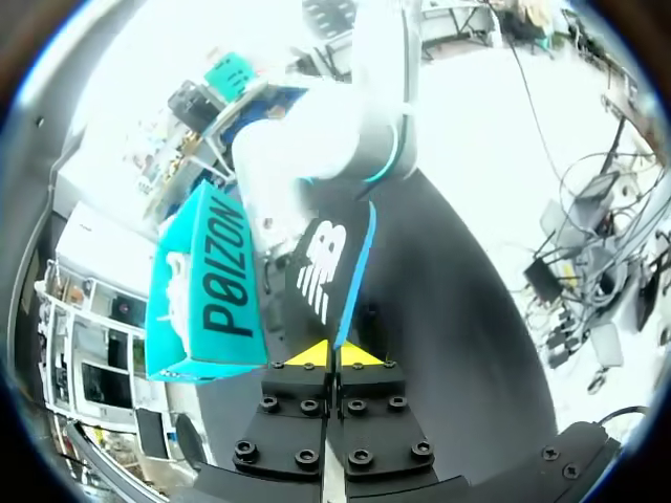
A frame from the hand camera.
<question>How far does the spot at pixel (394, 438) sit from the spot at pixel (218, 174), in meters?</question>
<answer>About 2.751 meters, straight-line.</answer>
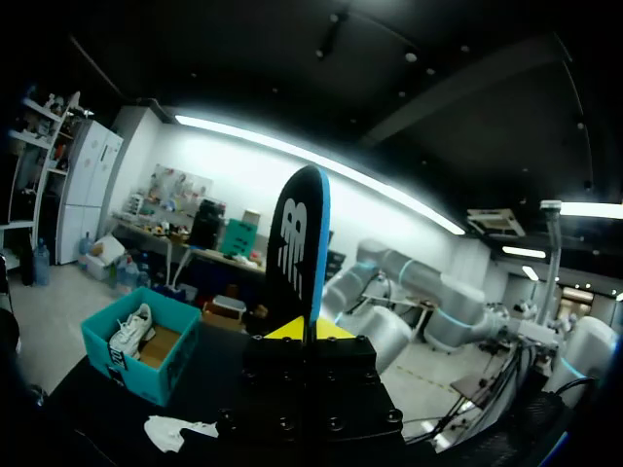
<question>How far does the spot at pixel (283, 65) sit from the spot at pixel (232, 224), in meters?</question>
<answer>About 2.262 meters, straight-line.</answer>
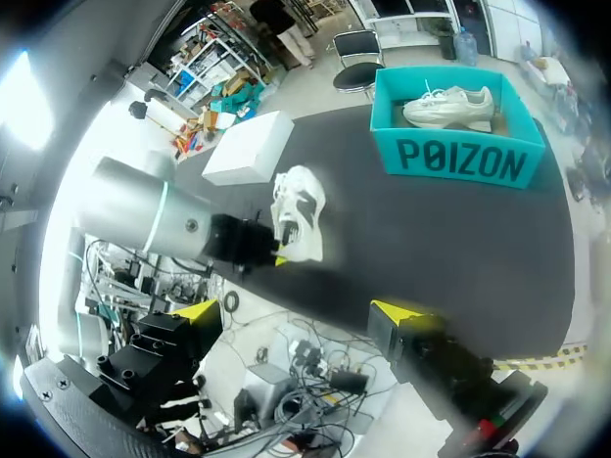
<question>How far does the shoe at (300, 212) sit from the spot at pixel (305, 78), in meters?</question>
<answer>About 2.989 meters, straight-line.</answer>
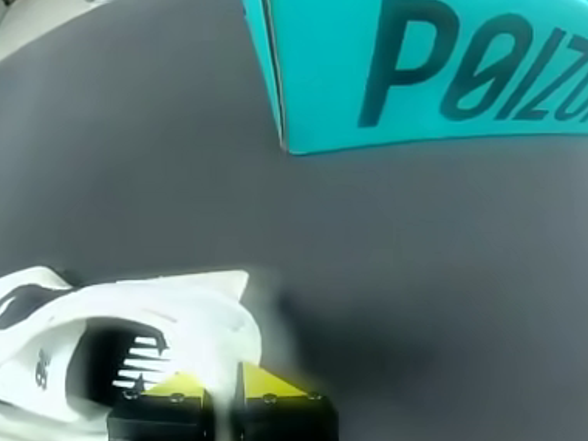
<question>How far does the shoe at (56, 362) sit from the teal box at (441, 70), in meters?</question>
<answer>About 0.252 meters, straight-line.</answer>
